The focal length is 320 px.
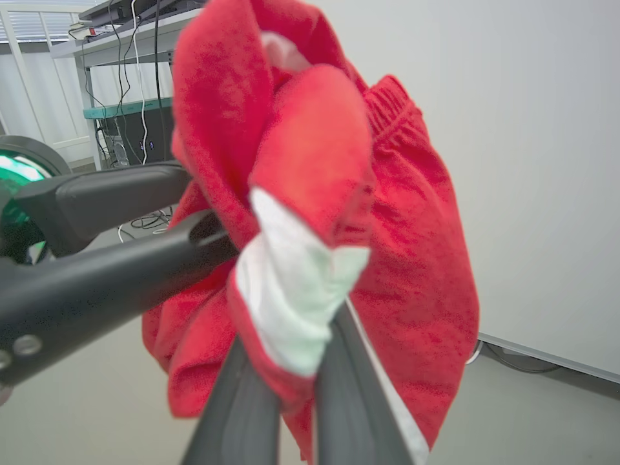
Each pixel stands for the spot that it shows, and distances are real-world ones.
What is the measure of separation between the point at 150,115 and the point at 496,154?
5.387 ft

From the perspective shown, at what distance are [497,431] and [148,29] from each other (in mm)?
1355

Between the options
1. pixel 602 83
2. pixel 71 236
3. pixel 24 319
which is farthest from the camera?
pixel 602 83

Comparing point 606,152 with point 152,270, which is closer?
point 152,270

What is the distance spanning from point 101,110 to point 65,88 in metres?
1.053

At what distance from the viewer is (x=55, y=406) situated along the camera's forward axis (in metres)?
0.661

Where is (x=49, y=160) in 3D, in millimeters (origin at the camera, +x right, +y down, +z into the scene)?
(-123, -34, 142)

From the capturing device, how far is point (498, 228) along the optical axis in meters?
0.582

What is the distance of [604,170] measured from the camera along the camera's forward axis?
46.6 centimetres

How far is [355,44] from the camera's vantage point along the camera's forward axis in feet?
1.894

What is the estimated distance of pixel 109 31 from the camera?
3.638 ft

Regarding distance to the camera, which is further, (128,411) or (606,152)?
(128,411)

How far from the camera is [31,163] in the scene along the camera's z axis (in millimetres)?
132

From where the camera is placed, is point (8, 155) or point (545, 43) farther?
point (545, 43)

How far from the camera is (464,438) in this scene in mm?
574

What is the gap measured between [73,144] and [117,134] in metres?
0.869

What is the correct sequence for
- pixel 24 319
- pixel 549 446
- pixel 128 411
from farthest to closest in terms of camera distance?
1. pixel 128 411
2. pixel 549 446
3. pixel 24 319

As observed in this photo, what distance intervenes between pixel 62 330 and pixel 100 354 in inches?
36.17

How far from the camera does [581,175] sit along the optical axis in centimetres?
48.4

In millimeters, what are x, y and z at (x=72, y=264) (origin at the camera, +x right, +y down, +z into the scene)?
(-54, 7, 69)

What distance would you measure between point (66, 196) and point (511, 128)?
1.947 ft

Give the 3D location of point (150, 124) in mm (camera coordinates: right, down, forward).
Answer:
(-842, -568, 1629)

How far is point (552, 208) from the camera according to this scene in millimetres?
524
